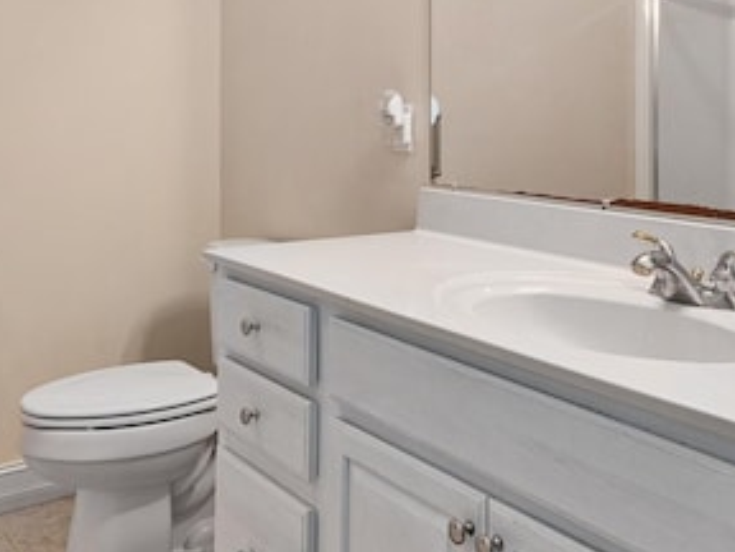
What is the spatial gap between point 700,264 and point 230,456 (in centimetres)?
89

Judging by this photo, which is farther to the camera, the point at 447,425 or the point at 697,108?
the point at 697,108

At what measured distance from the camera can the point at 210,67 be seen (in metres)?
2.76

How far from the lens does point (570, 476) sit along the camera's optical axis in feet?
3.21

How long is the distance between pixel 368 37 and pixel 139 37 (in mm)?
851

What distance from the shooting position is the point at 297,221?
247 cm

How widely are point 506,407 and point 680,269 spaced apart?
1.29 ft

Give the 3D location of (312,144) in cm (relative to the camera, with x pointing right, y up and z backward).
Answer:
(-15, 36, -237)

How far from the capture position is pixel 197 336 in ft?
9.41

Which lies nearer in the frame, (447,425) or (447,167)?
(447,425)

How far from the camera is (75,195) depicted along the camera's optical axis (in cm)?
258

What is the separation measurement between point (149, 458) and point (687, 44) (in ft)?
4.61

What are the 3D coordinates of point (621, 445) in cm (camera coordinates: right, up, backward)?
(26, -17, -91)

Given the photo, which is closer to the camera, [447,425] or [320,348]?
[447,425]

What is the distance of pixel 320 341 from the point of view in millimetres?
1387

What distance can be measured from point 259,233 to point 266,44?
561 millimetres

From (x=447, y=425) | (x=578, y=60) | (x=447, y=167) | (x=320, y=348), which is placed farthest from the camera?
(x=447, y=167)

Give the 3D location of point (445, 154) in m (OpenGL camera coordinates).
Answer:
(0.18, 0.27, -1.95)

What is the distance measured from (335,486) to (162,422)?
2.50 feet

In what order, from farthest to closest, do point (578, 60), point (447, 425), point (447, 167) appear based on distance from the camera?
1. point (447, 167)
2. point (578, 60)
3. point (447, 425)

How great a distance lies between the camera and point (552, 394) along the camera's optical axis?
1.00 metres

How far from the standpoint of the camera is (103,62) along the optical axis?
256 cm

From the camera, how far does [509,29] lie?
1758 mm
